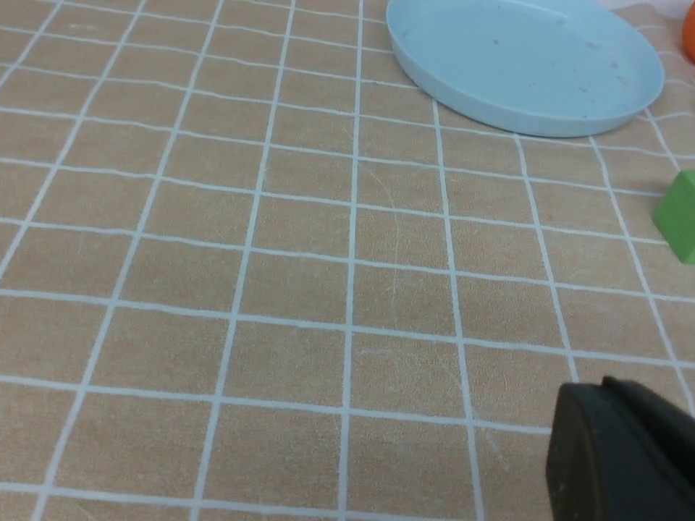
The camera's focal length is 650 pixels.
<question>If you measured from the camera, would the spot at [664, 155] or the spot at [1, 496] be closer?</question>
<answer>The spot at [1, 496].</answer>
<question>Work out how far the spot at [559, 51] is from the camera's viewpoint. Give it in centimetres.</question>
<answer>47.0 centimetres.</answer>
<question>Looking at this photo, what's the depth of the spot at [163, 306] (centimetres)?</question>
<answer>27.0 centimetres.</answer>
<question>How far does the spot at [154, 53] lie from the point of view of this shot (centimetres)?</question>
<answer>39.6 centimetres.</answer>
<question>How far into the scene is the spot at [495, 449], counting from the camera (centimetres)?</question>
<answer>24.8 centimetres.</answer>
